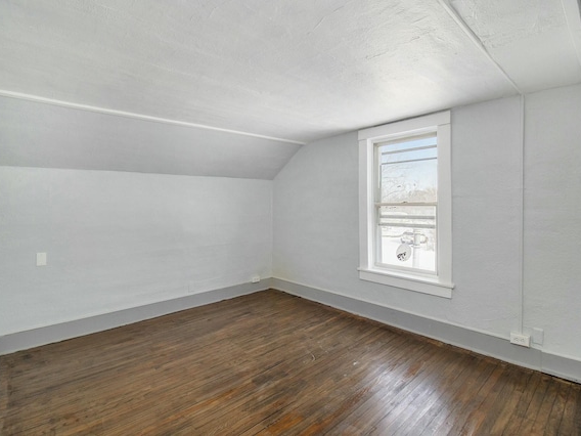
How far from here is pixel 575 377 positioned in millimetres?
2344

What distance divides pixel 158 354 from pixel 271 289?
235 centimetres

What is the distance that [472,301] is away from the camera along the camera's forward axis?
2879mm

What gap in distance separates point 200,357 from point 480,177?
10.1ft

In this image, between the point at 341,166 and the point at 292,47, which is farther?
the point at 341,166

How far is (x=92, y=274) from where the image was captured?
11.4 ft

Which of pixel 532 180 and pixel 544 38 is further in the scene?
pixel 532 180

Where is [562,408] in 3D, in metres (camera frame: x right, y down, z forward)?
(1.85, 1.30, 2.06)

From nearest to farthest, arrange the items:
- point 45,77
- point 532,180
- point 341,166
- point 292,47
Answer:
point 292,47 < point 45,77 < point 532,180 < point 341,166

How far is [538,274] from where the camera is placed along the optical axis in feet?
8.25

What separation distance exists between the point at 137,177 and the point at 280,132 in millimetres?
1828

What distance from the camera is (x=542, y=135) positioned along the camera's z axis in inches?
97.7

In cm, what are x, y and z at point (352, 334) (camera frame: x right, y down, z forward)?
(67, 125, 331)

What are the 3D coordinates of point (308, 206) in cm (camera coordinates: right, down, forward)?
(27, -17, 451)

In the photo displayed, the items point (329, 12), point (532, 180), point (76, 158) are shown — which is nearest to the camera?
point (329, 12)

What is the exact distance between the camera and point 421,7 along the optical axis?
1.42m

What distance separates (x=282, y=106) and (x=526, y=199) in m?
2.25

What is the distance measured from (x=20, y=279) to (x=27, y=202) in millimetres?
764

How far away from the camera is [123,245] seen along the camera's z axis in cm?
371

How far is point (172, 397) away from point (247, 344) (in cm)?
95

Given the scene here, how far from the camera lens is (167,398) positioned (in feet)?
7.48

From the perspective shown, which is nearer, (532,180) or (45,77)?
(45,77)

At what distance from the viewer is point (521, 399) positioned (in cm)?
216
